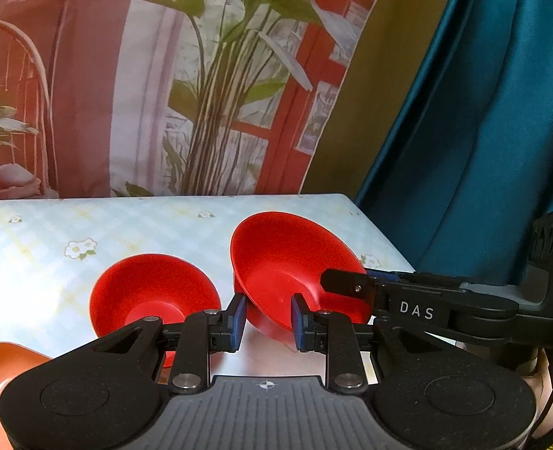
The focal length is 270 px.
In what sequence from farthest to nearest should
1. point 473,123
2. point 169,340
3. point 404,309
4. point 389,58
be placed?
1. point 389,58
2. point 473,123
3. point 404,309
4. point 169,340

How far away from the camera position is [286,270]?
22.8 cm

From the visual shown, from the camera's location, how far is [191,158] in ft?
1.55

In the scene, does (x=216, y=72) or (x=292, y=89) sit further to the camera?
(x=292, y=89)

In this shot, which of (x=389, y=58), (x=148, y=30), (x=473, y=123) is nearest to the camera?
(x=148, y=30)

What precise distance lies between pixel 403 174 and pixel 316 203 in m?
0.21

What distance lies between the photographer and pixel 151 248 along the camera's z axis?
32.9cm

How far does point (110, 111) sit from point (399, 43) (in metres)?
0.60

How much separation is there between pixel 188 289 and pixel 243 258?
0.10 metres

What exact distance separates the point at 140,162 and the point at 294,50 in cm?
33.3

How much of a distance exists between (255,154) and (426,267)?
39.0 centimetres

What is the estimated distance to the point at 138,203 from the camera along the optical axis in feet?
1.30

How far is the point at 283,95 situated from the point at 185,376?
0.48 metres

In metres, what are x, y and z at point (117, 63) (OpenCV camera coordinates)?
(-0.236, -0.248, 0.312)

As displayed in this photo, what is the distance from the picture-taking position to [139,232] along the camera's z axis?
0.34 m

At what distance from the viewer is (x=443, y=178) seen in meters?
0.43

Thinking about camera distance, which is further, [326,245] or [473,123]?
[473,123]

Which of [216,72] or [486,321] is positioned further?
[216,72]

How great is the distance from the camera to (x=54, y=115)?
31.2cm

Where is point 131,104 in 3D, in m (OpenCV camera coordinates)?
(-0.231, -0.197, 0.367)

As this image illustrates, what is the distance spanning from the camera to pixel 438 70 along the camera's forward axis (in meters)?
0.51

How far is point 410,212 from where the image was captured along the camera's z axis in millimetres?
517

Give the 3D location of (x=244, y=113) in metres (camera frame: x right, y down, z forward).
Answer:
(-0.054, -0.194, 0.450)
